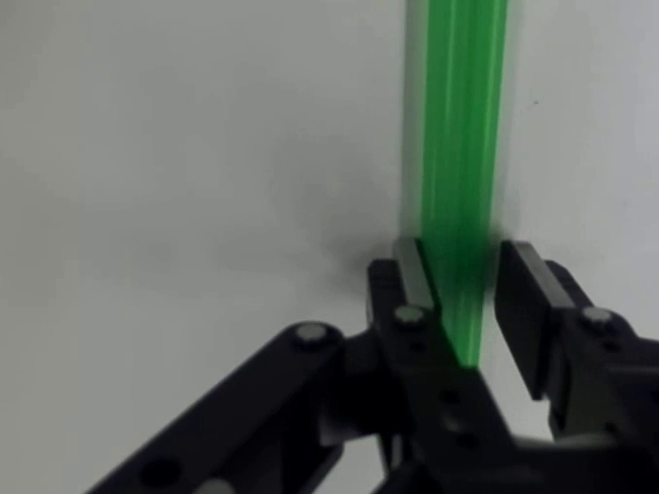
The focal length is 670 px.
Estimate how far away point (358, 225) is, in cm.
16.2
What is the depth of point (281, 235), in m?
0.161
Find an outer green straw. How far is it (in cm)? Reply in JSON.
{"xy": [469, 41], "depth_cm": 14.4}
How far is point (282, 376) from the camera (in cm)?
10.9
